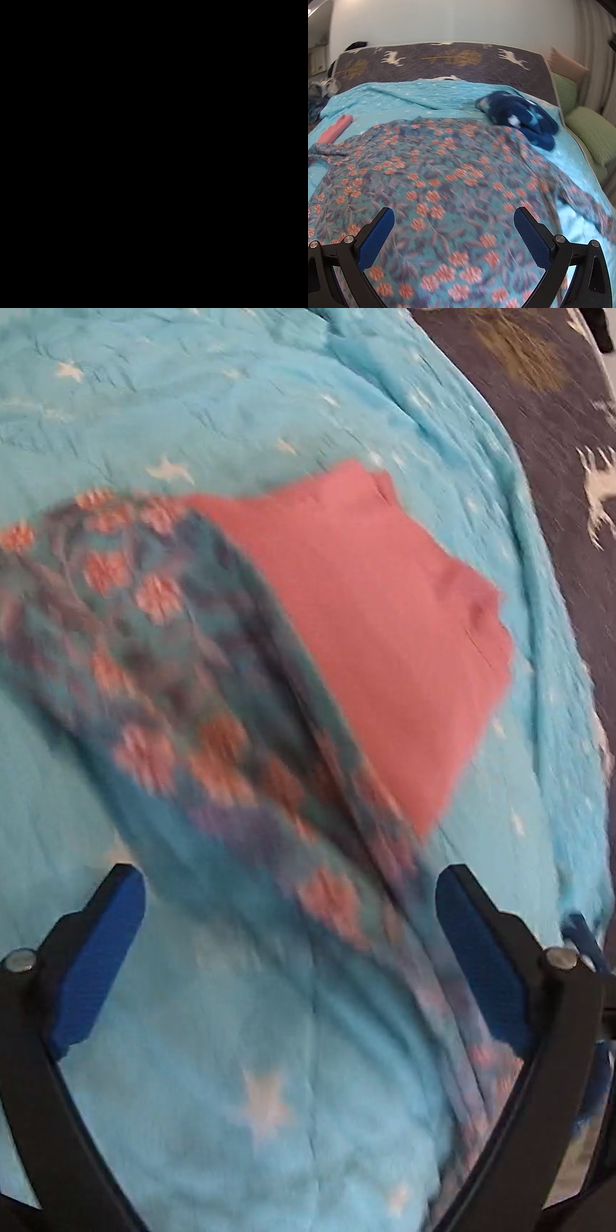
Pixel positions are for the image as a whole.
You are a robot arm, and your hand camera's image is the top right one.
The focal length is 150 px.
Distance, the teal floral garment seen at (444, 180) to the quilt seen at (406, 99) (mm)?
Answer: ~643 millimeters
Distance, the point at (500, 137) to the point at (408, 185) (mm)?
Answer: ~226 millimeters
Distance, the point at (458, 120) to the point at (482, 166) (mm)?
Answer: ~198 millimeters
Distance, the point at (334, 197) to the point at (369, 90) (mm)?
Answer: ~913 millimeters
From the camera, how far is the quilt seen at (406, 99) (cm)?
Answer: Depth: 70.3 centimeters.
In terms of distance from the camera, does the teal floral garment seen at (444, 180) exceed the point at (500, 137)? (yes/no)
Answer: No
